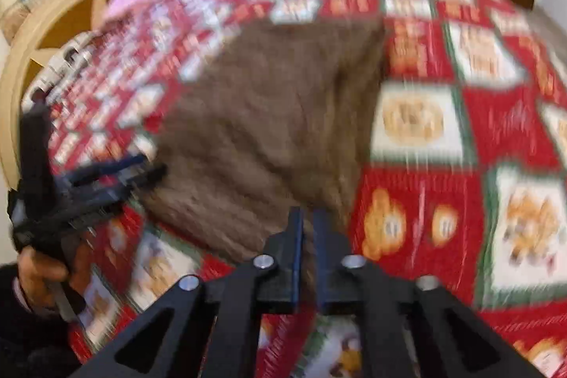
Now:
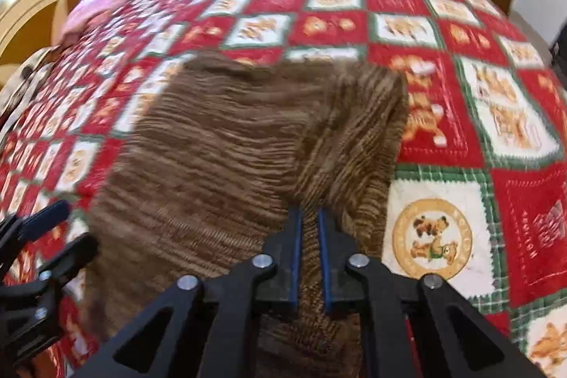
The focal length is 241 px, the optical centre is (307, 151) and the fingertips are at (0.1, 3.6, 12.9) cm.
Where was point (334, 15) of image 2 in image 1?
out of view
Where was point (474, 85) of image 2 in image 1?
[457, 40]
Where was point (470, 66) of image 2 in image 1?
[457, 29]
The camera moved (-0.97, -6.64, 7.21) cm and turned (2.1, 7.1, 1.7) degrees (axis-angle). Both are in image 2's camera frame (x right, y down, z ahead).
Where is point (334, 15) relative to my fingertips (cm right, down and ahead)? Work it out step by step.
Same point in image 1: out of view, so can't triangulate
Depth by eye ≈ 27.6 cm
Right of the camera ≈ 3.5 cm
Down from the camera ≈ -17.7 cm
Offset = (right, down, depth) - fingertips = (3.5, -17.7, 27.6) - (0.1, 3.6, 12.9) = (3.4, -21.3, 14.7) cm
Between the fingers? no
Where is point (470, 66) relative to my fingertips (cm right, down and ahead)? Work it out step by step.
Same point in image 1: (457, 29)
Lens distortion: too large to triangulate
Depth by eye ≈ 19.6 cm
Right of the camera ≈ 16.9 cm
Down from the camera ≈ -8.8 cm
Offset = (right, down, depth) - fingertips = (16.9, -8.8, 19.6) - (0.1, 3.6, 12.9) = (16.8, -12.4, 6.7) cm
Between the fingers? no
